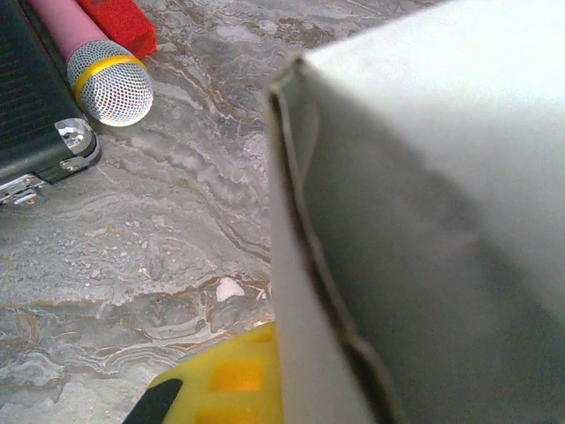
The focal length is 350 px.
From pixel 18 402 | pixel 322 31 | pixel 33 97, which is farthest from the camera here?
pixel 322 31

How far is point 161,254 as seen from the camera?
263mm

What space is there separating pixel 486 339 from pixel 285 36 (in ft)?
0.959

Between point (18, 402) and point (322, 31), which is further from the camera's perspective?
point (322, 31)

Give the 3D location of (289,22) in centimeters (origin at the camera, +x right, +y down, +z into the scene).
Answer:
(0.2, -17.7, 32.0)

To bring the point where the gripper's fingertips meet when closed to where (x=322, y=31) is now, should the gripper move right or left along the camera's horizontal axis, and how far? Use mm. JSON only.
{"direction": "right", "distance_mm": 33}

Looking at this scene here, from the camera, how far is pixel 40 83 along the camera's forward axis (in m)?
0.194

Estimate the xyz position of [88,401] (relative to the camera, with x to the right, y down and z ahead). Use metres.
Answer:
(-0.137, 0.130, 0.237)

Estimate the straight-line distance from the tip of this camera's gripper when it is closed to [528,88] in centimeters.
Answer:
12.5

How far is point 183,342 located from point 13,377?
10.8 centimetres

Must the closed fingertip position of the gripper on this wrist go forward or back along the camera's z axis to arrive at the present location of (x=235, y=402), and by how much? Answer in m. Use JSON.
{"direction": "back", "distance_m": 0.035}

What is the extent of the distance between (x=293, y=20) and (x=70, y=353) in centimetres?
32.9

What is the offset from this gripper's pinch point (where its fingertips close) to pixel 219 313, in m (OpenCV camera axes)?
(-0.054, 0.043, 0.177)

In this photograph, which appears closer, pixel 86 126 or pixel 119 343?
pixel 86 126

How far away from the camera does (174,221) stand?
26.8 centimetres

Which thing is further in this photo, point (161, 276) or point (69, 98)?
point (161, 276)

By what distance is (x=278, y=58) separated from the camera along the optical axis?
31.2 cm

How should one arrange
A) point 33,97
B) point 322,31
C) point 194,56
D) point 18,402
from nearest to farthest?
point 33,97 → point 18,402 → point 194,56 → point 322,31

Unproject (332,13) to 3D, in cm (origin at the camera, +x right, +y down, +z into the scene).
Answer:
(4.5, -19.4, 33.6)

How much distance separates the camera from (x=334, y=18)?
33.6 centimetres

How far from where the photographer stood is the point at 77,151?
8.09 inches

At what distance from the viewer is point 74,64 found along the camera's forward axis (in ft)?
0.722

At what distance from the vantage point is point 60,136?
195 millimetres

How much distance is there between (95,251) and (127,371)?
8.9 cm

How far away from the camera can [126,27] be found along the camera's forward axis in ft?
0.810

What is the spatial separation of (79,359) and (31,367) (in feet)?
0.092

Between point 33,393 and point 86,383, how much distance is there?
0.032 meters
